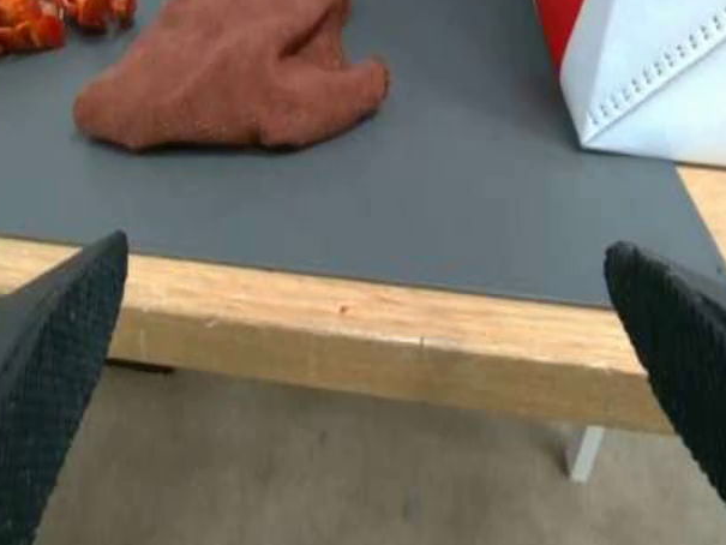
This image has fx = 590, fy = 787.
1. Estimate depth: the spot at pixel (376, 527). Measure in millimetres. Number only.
1036
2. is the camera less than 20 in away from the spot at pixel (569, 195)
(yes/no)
yes
